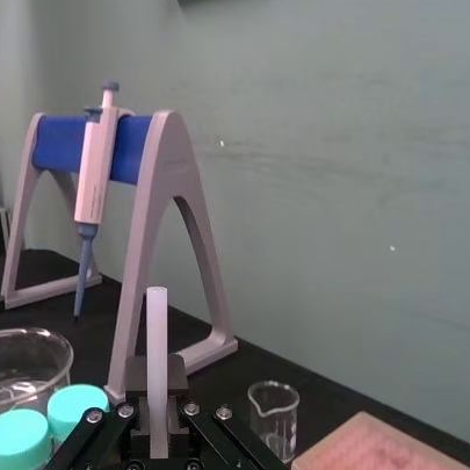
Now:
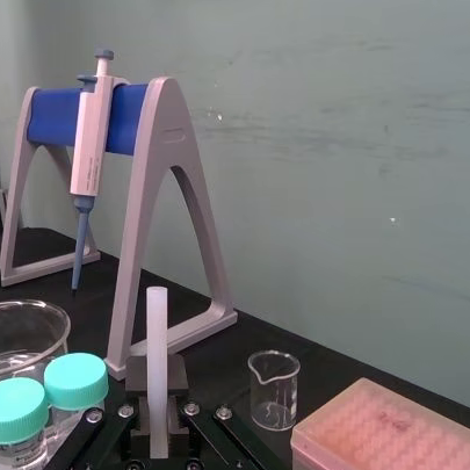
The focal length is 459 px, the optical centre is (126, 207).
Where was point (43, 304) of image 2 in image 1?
[47, 333]
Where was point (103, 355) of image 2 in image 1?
[104, 384]
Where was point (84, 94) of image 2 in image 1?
[89, 124]
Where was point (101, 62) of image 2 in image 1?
[107, 93]
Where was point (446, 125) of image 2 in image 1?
[444, 158]
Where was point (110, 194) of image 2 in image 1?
[113, 219]
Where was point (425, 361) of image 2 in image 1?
[426, 392]
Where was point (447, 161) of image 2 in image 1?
[445, 193]
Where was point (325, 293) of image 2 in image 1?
[326, 320]
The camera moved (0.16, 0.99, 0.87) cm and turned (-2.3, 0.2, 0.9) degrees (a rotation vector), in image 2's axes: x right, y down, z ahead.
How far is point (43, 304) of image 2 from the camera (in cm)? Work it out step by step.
In image 1: (47, 333)
Lens distortion: small
Corrected for the turn = (47, 333) rotated by (2.3, -0.2, -0.9) degrees = (48, 315)
Parallax in y = 315 - 304 = 11 px
Pixels from centre = 315 - 207 = 108 px
Depth = (focal length × move down - pixels from centre × move ahead) / parallax = (459 × 0.99 - 108 × 0.87) / 11 = (454.41 - 93.96) / 11 = 360.45 / 11 = 32.8 cm
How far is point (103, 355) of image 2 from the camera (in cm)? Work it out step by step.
In image 1: (104, 384)
Lens distortion: small
Corrected for the turn = (104, 384) rotated by (2.3, -0.2, -0.9) degrees = (105, 364)
Parallax in y = 364 - 355 = 9 px, too small to triangulate
Estimated depth ≈ 47.1 cm
